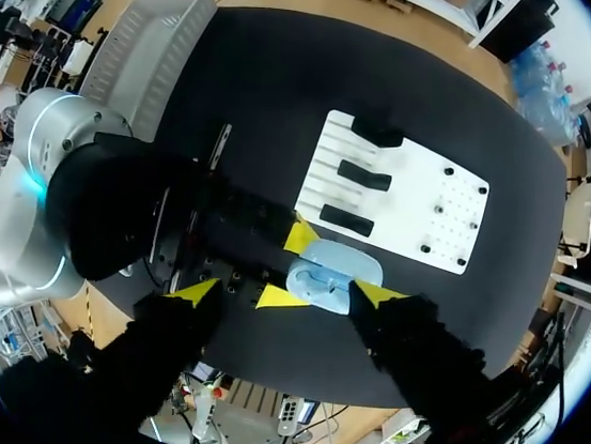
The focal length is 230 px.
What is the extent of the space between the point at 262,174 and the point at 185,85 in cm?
21.5

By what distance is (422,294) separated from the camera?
1.001 feet

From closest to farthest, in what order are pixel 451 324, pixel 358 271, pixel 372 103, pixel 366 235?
1. pixel 358 271
2. pixel 366 235
3. pixel 372 103
4. pixel 451 324

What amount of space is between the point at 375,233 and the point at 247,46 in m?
0.358

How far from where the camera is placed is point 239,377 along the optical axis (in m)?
0.345

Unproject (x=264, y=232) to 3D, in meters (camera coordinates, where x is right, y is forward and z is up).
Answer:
(-0.018, 0.128, -0.006)

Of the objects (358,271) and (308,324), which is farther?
(308,324)

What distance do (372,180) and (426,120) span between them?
0.144 meters

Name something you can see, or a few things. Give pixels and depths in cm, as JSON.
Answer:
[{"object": "case", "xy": [333, 277], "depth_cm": 12.1}]

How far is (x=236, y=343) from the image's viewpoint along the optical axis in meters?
0.336

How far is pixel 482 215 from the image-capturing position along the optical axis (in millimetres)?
278

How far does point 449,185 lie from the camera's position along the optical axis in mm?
279

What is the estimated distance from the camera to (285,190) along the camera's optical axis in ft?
0.997

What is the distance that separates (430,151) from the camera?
0.276m

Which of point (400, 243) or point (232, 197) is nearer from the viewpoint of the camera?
point (232, 197)

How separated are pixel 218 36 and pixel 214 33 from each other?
0.63 inches

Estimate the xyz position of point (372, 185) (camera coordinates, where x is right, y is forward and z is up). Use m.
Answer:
(0.097, 0.270, 0.045)

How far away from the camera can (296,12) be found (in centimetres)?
26.9
